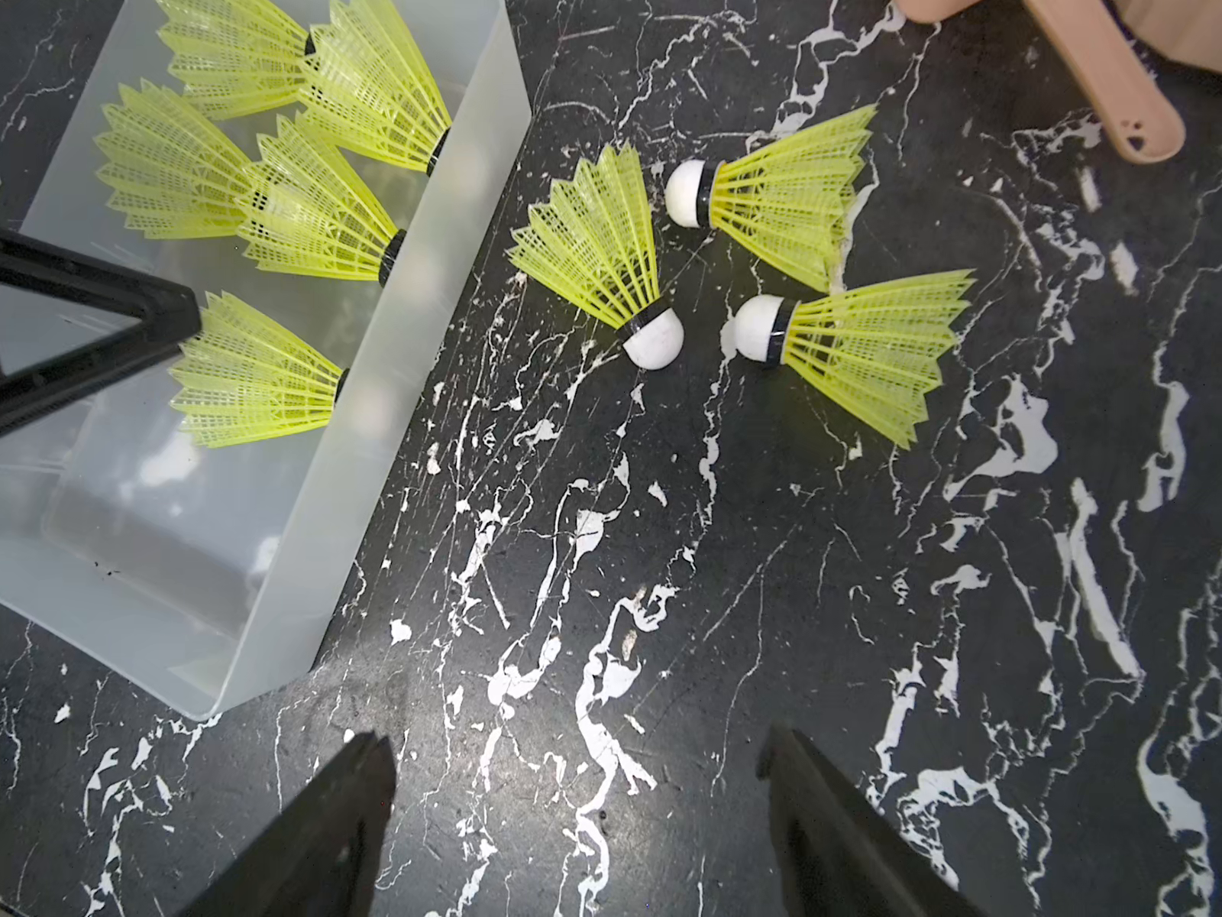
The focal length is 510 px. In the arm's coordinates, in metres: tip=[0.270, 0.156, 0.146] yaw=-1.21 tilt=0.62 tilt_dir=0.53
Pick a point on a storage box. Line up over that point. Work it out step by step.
Storage box: at (130, 603)
Where the gripper would land: (619, 633)
Offset right in the image ≈ -0.237 m
Offset up in the image ≈ 0.008 m
Image right, in the arm's axes = (cos(yaw), sin(yaw)) = (cos(-1.21), sin(-1.21)) = (0.353, -0.936)
Image up, in the arm's axes = (-sin(yaw), cos(yaw)) = (0.936, 0.353)
Move = offset right · image right + offset up · image up = -0.237 · (0.353, -0.936) + 0.008 · (0.936, 0.353) = (-0.076, 0.225) m
Target = tip + move = (0.270, 0.156) + (-0.076, 0.225) = (0.194, 0.381) m
Length of the move = √((-0.076)² + 0.225²) = 0.237 m
Lined up before the move (within 0.02 m)? 0.237 ≥ 0.02, so no
